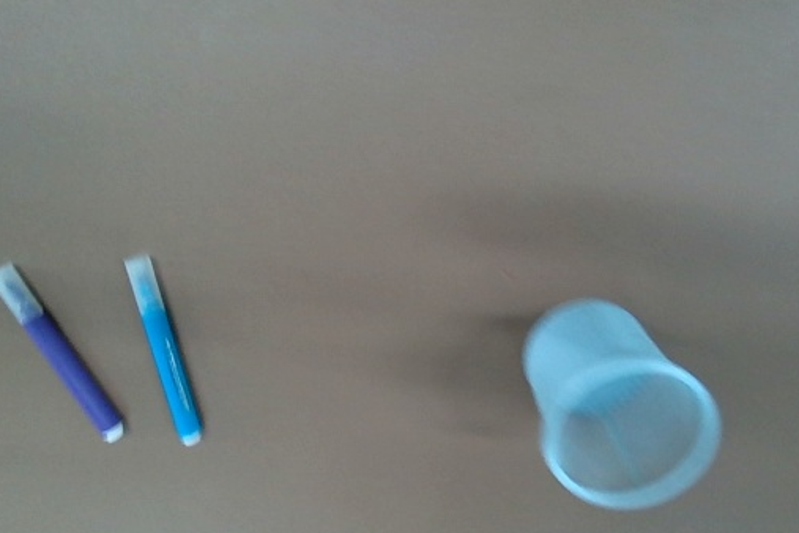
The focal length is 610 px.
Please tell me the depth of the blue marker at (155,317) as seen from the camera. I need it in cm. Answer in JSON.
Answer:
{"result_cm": 39.0}
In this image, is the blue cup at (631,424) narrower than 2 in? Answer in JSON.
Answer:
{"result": false}
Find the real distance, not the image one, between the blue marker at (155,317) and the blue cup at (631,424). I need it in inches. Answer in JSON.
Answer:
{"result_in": 12.3}
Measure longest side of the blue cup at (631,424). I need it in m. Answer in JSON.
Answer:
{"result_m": 0.130}
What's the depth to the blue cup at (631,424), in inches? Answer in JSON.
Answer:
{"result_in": 15.3}
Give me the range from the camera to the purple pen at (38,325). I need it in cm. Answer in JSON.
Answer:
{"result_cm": 39.1}
